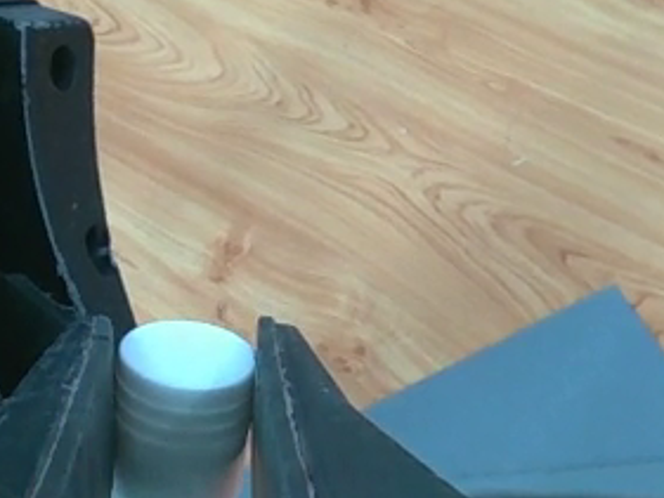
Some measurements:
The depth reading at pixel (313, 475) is 9.0 cm.
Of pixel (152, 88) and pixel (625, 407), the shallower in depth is pixel (625, 407).
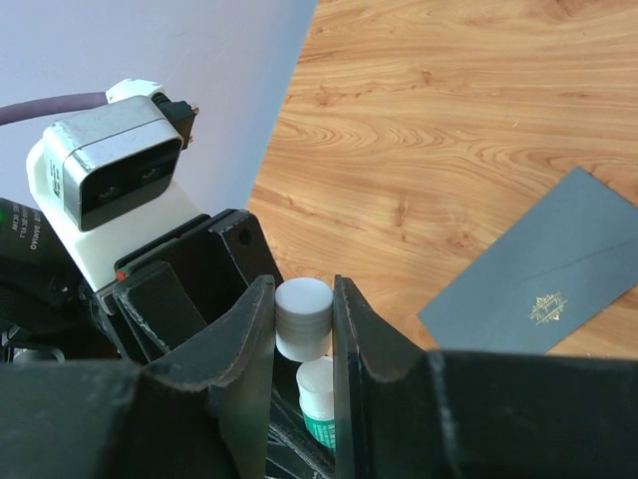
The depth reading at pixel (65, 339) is 24.7 cm.
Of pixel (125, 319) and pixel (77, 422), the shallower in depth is pixel (77, 422).
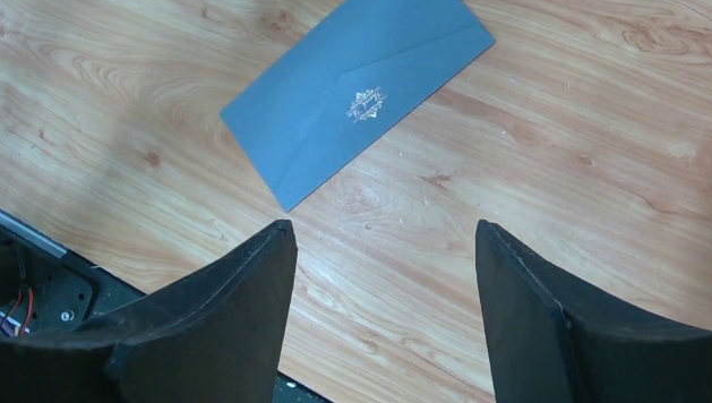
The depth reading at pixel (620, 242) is 34.7 cm.
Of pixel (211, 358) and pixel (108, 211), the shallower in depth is pixel (211, 358).
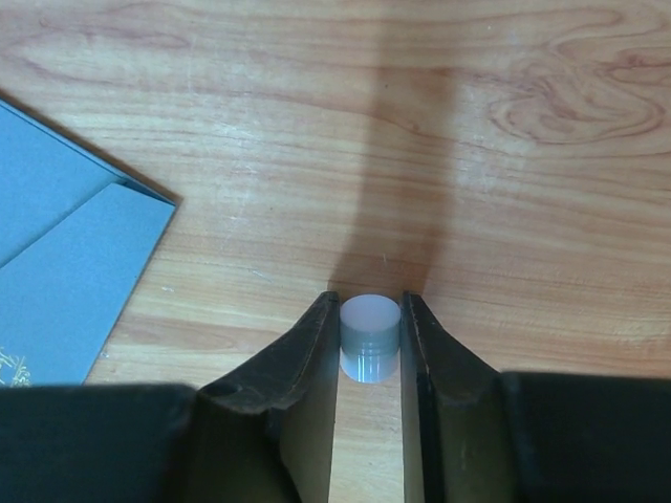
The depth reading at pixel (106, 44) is 11.9 cm.
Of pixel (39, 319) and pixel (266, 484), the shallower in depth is pixel (266, 484).
